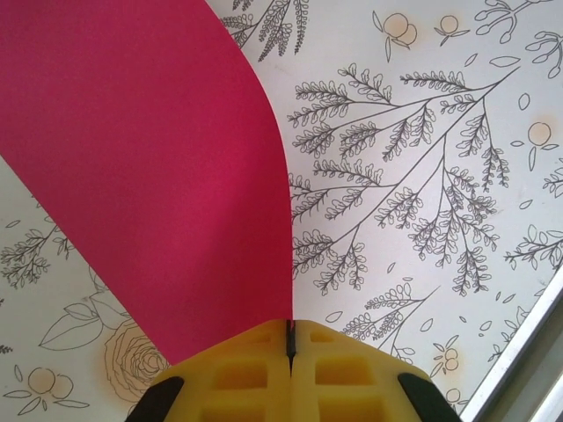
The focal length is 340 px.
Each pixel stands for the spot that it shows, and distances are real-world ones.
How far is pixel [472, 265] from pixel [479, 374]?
4 centimeters
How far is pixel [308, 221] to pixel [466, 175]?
6 centimeters
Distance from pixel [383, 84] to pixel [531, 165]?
7 centimeters
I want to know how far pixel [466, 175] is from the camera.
13 centimeters
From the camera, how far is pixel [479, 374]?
14 centimeters
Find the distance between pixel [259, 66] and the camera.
13 centimeters
